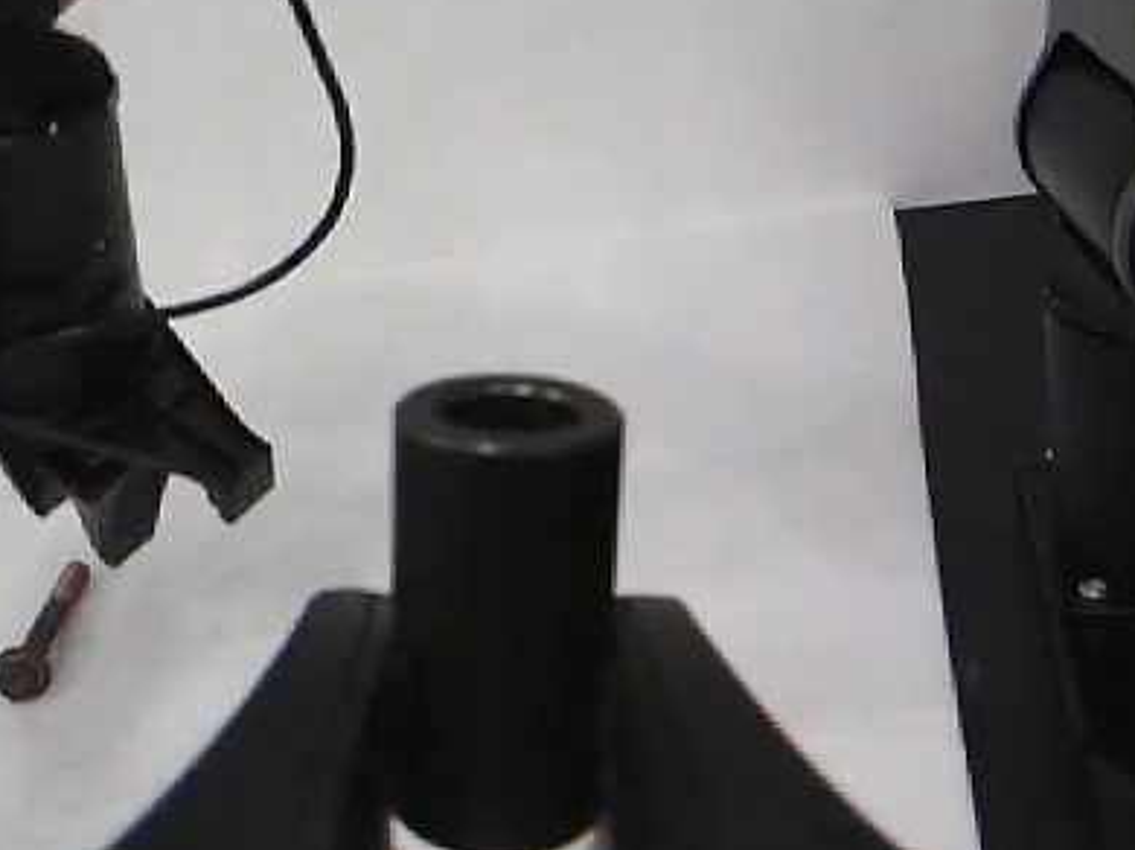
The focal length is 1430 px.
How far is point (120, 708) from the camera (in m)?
0.490
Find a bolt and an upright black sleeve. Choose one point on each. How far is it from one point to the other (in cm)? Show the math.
Bolt: pixel (45, 633), depth ≈ 52.2 cm
Upright black sleeve: pixel (507, 507), depth ≈ 10.2 cm
Difference across the image ≈ 18.8 cm
Depth difference = 52.2 − 10.2 = 42.0 cm
Distance = √(difference across the image² + depth difference²) = √(18.8² + 42.0²) = 46.0 cm
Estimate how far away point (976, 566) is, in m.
0.458
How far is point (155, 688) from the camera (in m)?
0.495
